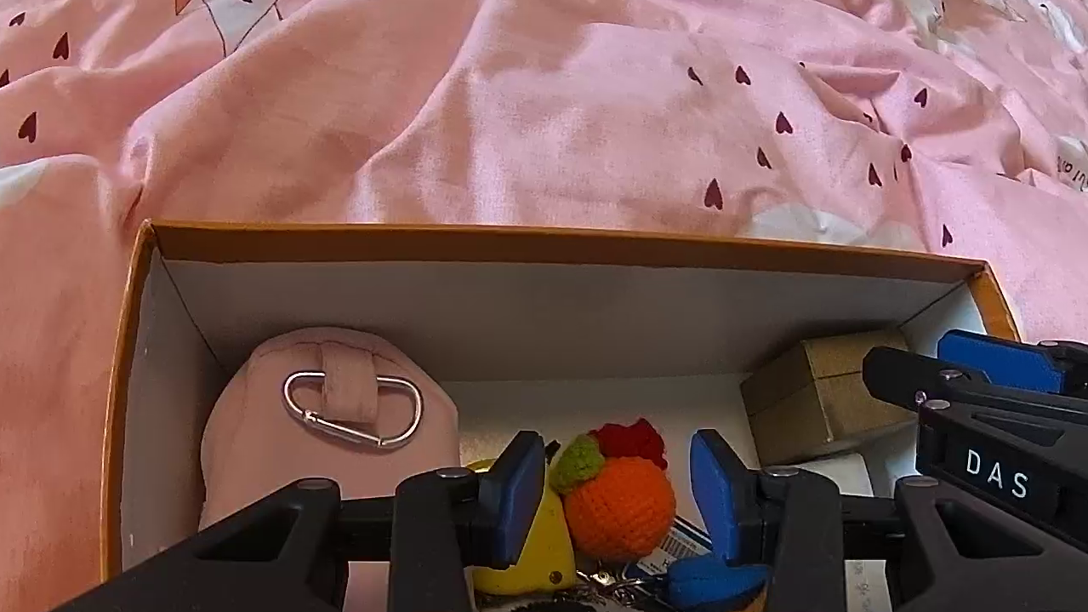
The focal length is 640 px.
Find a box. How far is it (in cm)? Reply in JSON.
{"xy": [808, 403], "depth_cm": 24.8}
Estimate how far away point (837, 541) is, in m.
0.079
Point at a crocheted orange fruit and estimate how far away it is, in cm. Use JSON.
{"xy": [618, 515], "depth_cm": 21.5}
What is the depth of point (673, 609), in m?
0.201
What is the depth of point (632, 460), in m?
0.229
